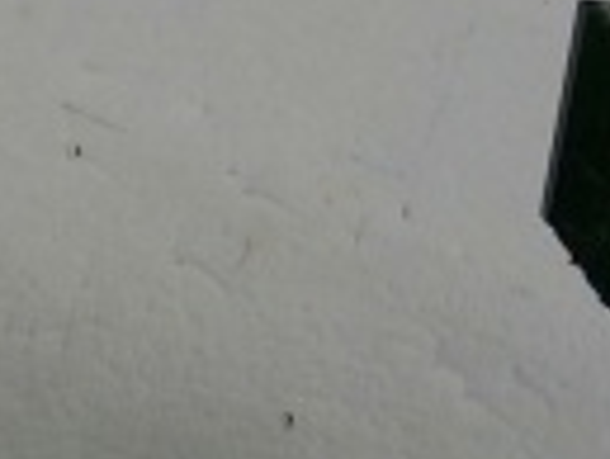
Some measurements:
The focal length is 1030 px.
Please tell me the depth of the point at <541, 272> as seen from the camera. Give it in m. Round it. Roughly 0.19 m from the viewpoint.
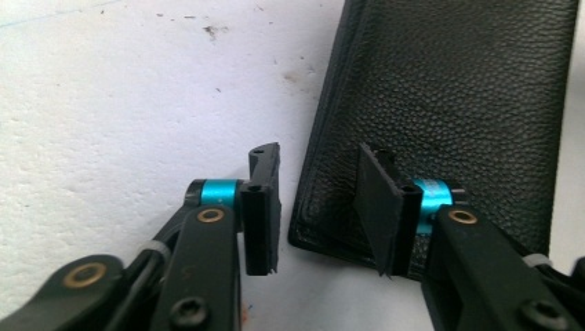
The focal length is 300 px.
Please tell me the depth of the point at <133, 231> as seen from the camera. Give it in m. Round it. Roughly 0.10 m from the viewpoint.
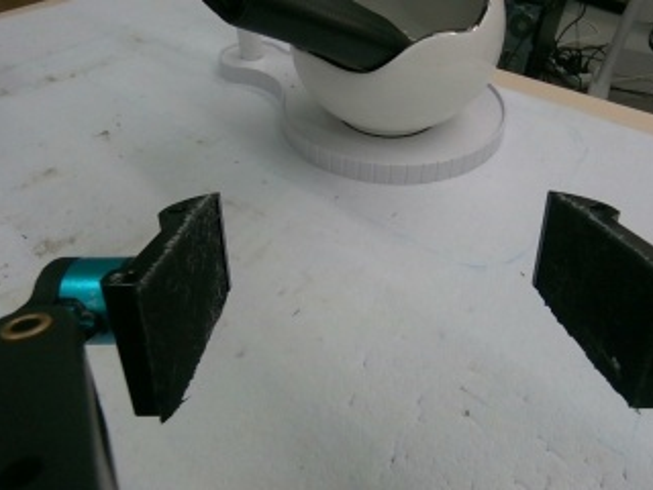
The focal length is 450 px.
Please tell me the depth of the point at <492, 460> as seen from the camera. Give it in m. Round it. Roughly 0.17 m from the viewpoint.
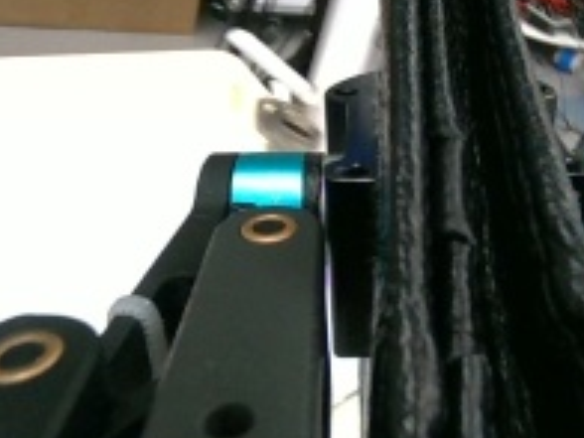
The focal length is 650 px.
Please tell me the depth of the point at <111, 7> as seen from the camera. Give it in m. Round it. Roughly 2.00 m from the viewpoint.
